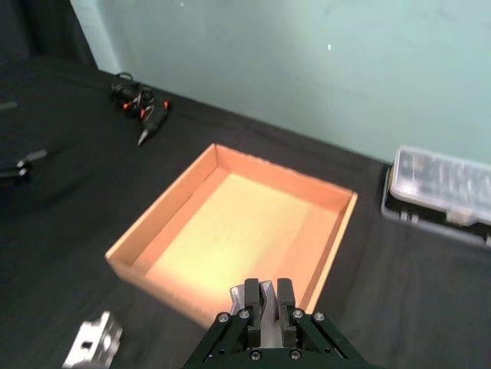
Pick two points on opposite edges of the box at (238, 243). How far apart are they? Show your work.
Real size ≈ 20.1 cm
Edge pixels: (147, 209), (326, 277)
Apparent size = √((326 - 147)² + (277 - 209)²) = 191 px
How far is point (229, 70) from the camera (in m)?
0.836
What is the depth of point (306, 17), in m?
0.642
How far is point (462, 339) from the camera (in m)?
0.284
